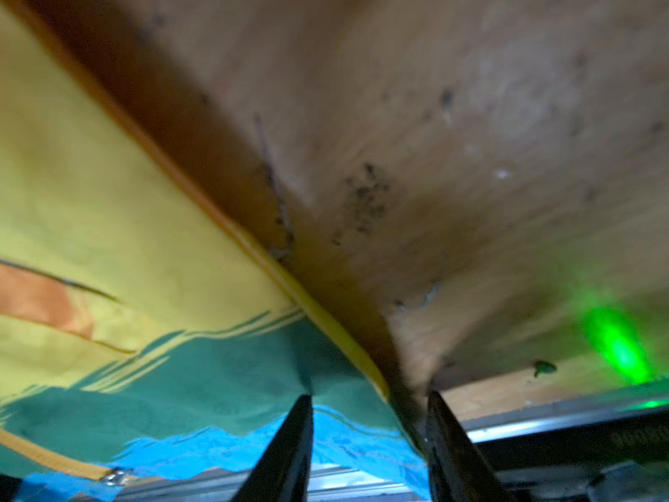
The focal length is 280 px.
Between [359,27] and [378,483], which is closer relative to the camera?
[359,27]

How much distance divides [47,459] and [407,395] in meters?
0.208

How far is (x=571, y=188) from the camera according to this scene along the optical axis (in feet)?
0.148

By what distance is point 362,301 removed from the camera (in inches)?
2.78

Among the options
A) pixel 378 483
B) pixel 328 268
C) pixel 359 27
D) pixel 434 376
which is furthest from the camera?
pixel 378 483

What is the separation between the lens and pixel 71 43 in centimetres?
4.6

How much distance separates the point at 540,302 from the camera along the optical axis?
0.062 m

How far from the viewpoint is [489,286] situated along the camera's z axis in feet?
0.201

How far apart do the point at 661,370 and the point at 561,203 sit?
0.066m

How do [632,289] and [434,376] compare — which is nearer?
[632,289]

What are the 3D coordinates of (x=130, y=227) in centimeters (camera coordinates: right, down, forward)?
(-4.2, -0.5, 6.1)

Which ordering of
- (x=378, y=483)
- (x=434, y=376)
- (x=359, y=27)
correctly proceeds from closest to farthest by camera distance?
(x=359, y=27), (x=434, y=376), (x=378, y=483)

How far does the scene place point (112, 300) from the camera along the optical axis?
0.077 m

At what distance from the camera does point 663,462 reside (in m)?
0.079

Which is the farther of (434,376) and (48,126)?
(434,376)

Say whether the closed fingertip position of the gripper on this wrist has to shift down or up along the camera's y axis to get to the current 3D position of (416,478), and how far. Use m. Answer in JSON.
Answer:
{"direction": "down", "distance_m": 0.043}

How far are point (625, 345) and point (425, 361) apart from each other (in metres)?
0.050

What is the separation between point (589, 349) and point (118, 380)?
140 millimetres

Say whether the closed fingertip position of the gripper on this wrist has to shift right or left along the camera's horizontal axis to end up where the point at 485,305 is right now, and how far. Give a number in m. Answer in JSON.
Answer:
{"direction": "right", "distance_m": 0.028}

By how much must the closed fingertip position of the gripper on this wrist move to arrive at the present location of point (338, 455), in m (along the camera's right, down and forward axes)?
(-0.006, 0.033, 0.029)

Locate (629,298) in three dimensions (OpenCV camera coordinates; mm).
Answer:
(66, 10, 57)

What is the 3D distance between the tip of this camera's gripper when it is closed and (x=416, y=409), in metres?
0.023

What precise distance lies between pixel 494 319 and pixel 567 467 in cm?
7.4

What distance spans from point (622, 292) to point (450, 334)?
0.125 ft

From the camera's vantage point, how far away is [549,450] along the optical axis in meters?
0.097

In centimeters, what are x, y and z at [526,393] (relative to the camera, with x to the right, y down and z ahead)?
(6.2, 4.3, 8.5)

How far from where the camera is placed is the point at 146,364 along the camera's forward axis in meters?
0.091
